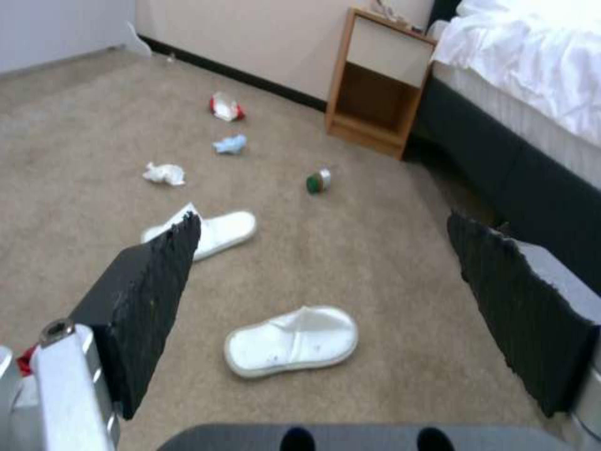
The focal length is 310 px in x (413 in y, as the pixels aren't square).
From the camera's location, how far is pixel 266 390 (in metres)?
0.51

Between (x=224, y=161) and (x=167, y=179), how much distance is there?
0.23 metres

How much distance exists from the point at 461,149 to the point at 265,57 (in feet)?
3.64

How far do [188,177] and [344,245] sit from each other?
1.582ft

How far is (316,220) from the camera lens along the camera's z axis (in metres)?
0.93

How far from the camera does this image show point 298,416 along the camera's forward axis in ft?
1.63

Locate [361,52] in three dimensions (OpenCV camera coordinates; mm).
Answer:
(278, -592, 1387)

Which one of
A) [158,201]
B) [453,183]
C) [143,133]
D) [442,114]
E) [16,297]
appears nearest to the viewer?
[16,297]

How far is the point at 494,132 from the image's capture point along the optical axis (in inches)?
36.03

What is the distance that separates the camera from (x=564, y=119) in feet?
2.17

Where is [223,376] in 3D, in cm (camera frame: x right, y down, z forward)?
(-12.9, 18.9, 50.6)

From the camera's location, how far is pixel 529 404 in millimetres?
642

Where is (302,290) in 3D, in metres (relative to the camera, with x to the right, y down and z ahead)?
(0.005, 0.113, 0.700)

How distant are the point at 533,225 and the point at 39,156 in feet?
4.12

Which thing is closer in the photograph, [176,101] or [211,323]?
[211,323]

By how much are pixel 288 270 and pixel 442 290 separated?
0.45 meters

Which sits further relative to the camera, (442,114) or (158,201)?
(442,114)

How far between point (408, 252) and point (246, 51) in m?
1.27

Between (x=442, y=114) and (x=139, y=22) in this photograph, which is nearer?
(x=442, y=114)

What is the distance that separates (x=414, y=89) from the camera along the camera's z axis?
1456 mm

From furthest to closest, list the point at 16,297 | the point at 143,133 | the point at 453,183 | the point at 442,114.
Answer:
the point at 453,183, the point at 442,114, the point at 143,133, the point at 16,297

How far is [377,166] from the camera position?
1404 mm

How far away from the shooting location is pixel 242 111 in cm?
142.2
